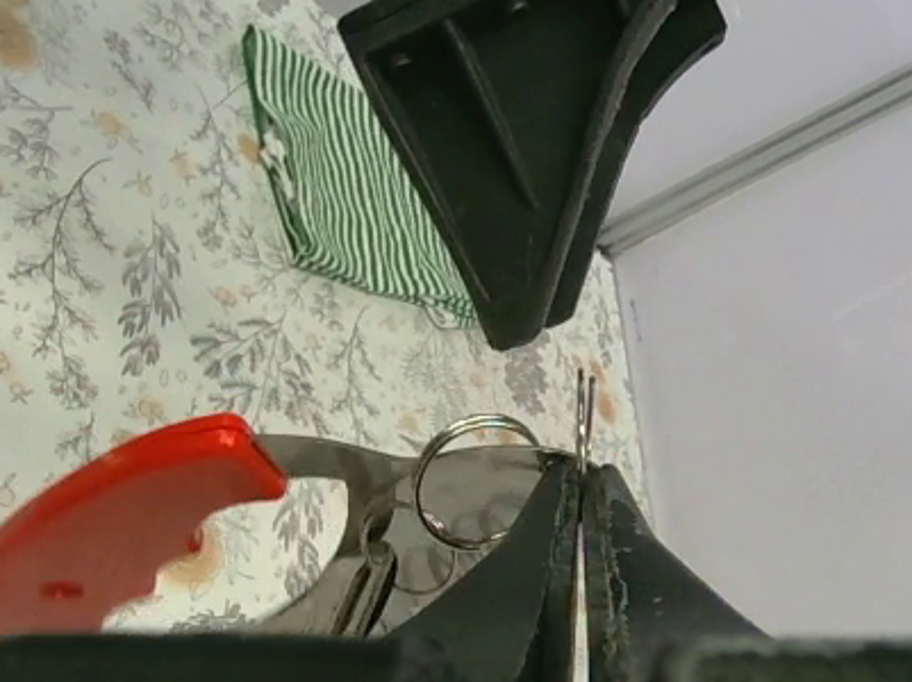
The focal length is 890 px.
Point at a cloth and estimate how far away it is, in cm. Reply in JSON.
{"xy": [351, 212], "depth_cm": 66.5}
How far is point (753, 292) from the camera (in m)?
1.005
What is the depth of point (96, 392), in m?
0.440
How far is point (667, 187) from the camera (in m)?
1.095
